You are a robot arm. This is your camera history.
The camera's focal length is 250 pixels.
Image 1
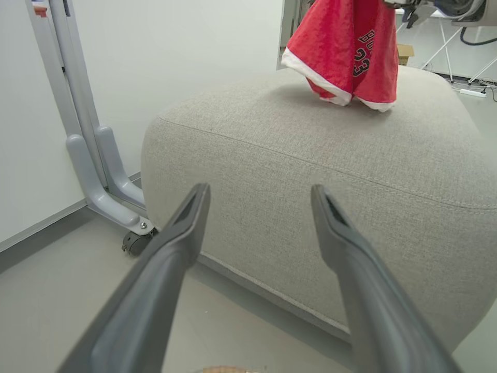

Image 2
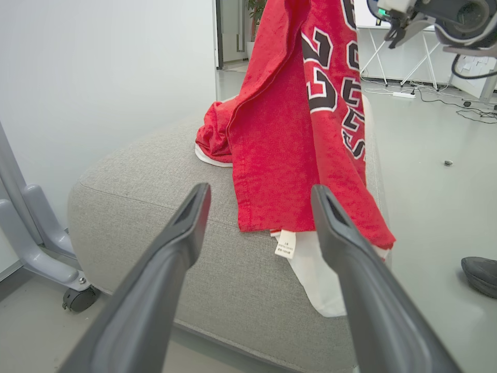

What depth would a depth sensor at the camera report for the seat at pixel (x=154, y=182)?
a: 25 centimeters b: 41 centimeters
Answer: b: 41 centimeters
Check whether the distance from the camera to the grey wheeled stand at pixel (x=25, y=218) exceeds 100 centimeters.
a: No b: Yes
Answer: a: No
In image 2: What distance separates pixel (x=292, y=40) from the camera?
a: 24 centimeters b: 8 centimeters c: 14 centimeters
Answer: a: 24 centimeters
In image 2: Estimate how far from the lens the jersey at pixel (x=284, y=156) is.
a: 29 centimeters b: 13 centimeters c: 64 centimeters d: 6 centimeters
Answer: a: 29 centimeters
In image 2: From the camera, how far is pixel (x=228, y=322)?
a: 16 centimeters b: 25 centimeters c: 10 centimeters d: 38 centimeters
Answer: d: 38 centimeters
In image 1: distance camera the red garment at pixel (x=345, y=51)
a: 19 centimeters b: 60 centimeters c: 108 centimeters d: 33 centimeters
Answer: d: 33 centimeters
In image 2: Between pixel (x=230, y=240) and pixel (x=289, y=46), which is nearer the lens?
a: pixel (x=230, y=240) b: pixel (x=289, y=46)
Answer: b: pixel (x=289, y=46)
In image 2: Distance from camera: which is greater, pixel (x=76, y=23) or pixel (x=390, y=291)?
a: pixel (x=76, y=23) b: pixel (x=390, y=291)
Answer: a: pixel (x=76, y=23)
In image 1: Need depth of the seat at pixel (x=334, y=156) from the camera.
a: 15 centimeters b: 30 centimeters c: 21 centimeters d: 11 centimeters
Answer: b: 30 centimeters
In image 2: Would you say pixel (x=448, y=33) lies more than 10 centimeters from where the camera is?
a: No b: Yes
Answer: b: Yes
